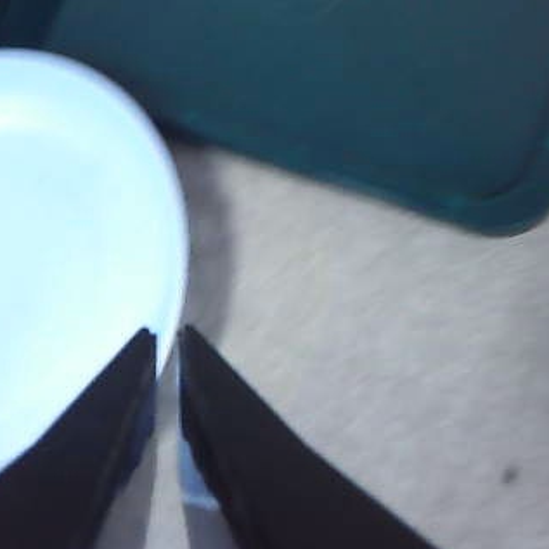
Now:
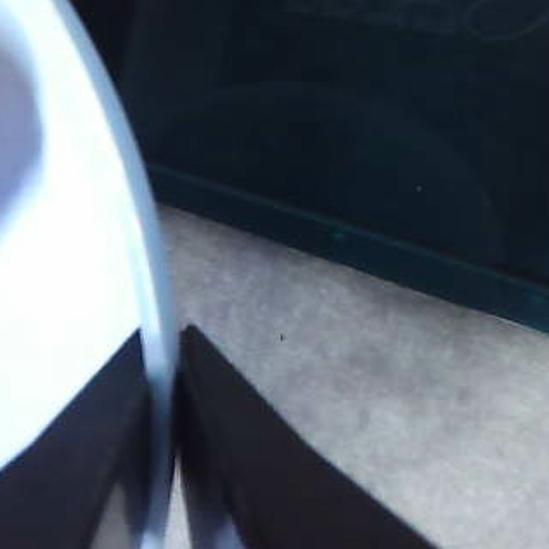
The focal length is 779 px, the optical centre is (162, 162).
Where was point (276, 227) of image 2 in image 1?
[150, 114]
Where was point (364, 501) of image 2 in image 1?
on the gripper
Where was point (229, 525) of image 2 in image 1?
on the gripper
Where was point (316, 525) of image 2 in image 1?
on the gripper
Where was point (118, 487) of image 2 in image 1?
on the gripper
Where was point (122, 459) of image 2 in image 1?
on the gripper
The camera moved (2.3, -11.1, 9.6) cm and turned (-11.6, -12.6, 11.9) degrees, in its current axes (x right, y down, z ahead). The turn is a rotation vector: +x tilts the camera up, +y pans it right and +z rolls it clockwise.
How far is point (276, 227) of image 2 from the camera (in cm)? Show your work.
Same point in image 1: (150, 114)
Lens distortion: small
Corrected for the turn = (150, 114) rotated by (11.6, 12.6, -11.9) degrees = (298, -65)
Parallax in y = -65 - 227 = -292 px
Pixels from centre = -65 - 162 = -227 px
Depth = (focal length * move down - pixels from centre * move ahead) / parallax = (779 * (-11.1) - (-227) * 9.6) / (-292) = (-8646.9 - (-2179.2)) / (-292) = -6467.7 / (-292) = 22.1 cm
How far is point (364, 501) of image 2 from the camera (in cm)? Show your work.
Same point in image 1: it moves with the camera, so can't triangulate
Depth by eye ≈ 7.3 cm
